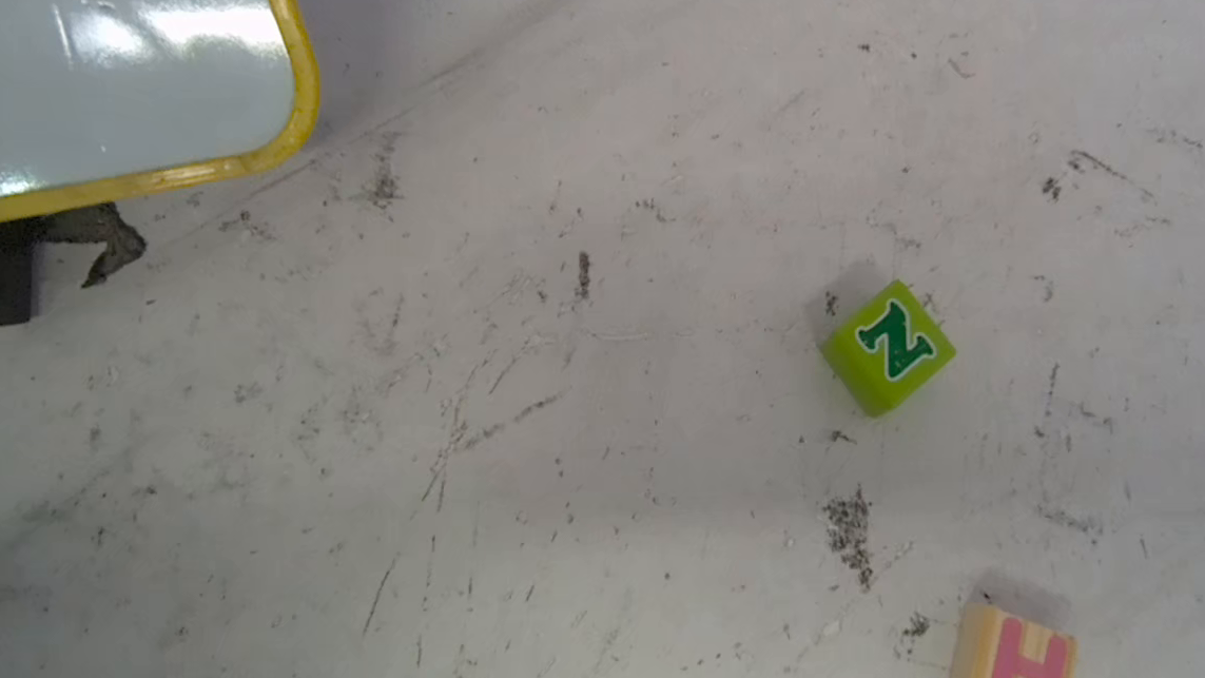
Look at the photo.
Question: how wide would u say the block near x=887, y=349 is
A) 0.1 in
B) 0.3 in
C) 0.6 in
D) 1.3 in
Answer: D)

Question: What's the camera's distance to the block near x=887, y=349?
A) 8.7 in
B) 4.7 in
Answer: A)

